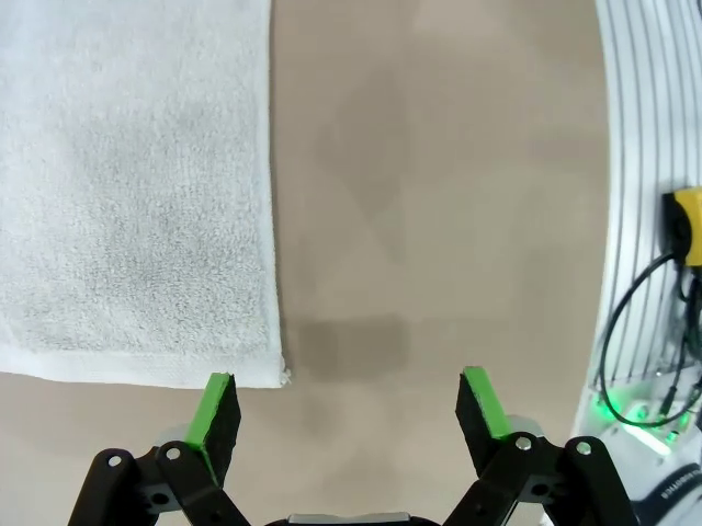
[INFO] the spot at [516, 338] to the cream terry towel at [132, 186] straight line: 0.203 m
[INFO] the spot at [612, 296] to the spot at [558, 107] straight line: 0.267 m
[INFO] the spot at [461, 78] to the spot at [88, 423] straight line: 0.268 m
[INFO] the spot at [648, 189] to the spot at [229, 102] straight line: 0.409 m
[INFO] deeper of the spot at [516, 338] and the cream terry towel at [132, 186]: The spot at [516, 338]
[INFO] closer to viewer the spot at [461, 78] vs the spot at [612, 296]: The spot at [461, 78]
